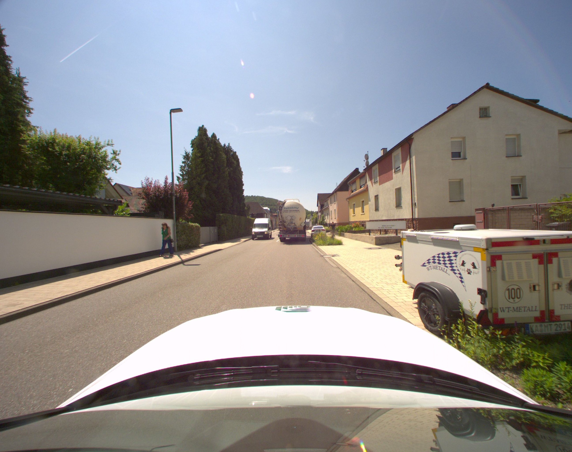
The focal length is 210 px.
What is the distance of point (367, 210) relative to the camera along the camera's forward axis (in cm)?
2364

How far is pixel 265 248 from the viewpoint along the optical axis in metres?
14.9

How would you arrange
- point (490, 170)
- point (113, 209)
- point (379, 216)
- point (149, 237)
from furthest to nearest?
point (379, 216) → point (490, 170) → point (149, 237) → point (113, 209)

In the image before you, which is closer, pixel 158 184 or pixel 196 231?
pixel 158 184

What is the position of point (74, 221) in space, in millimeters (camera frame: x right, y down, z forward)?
(-6864, -111, 6813)

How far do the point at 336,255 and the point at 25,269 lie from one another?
10233 millimetres

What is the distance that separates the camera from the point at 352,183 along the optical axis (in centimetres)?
2962

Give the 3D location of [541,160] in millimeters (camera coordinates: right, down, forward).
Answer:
(16440, -4164, 13969)

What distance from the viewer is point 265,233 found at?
981 inches

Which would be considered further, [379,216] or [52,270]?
[379,216]

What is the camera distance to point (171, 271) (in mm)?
7700

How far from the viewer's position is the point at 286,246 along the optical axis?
632 inches

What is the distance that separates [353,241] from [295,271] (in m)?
11.3

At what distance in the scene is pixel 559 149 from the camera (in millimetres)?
14732

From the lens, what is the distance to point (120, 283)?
596 centimetres

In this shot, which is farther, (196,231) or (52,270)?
(196,231)

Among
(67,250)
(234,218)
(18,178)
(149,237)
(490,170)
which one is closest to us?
(67,250)

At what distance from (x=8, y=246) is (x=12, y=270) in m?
0.61

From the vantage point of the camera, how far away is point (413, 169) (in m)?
14.4

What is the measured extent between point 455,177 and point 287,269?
44.5ft

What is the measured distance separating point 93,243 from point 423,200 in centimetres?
1717

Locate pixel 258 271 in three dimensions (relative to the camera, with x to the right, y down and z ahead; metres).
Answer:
(-1.08, 1.55, 7.24)

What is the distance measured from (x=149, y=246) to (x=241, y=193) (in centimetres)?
2314
